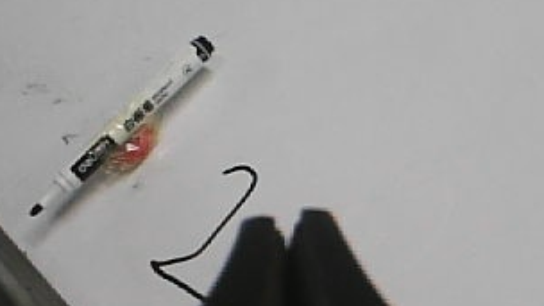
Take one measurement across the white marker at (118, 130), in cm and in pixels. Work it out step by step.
True size ≈ 13.7 cm
Edges: (31, 216), (210, 42)
Apparent size = sqrt((210 - 31)^2 + (216 - 42)^2) = 250 px
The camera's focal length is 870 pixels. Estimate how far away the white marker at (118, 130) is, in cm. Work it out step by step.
Depth = focal length * true size / apparent size = 870 * 13.7 / 250 = 47.7 cm
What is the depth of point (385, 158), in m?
0.443
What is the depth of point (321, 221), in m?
0.107
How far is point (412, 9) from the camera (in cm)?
49.8
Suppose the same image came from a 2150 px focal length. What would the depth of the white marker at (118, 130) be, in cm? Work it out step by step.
Depth = focal length * true size / apparent size = 2150 * 13.7 / 250 = 117.8 cm
